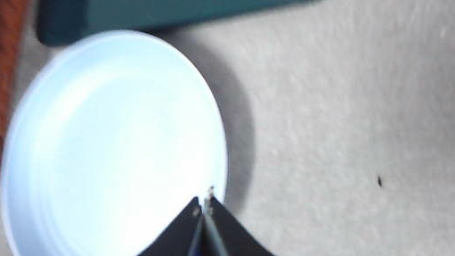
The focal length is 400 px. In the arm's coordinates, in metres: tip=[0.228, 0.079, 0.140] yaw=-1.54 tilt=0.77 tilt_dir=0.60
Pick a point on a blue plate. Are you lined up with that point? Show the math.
Blue plate: pixel (109, 158)
Going straight down, the gripper lands at: (307, 231)
Error right in the image: about -0.149 m
Error up in the image: about 0.054 m
Image right, in the arm's axes = (cos(yaw), sin(yaw)) = (cos(-1.54), sin(-1.54)) = (0.031, -1.000)
Image up, in the arm's axes = (-sin(yaw), cos(yaw)) = (1.000, 0.031)
Move = error right * image right + error up * image up = -0.149 * (0.031, -1.000) + 0.054 * (1.000, 0.031) = (0.049, 0.151) m
Target = tip + move = (0.228, 0.079) + (0.049, 0.151) = (0.277, 0.230) m
Distance to move = sqrt(0.049^2 + 0.151^2) = 0.159 m
Lined up (within 0.02 m)? 0.159 >= 0.02, so no
